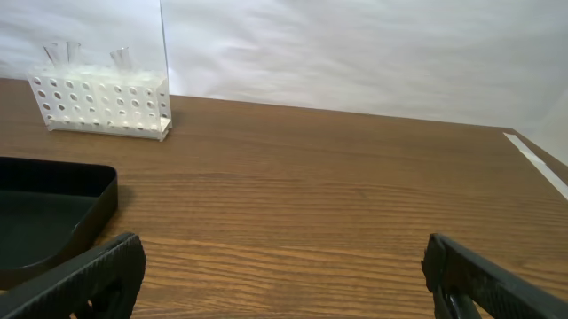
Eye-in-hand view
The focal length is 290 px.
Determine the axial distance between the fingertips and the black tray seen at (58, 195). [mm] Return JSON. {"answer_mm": 198}
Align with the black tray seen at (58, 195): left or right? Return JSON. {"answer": "left"}
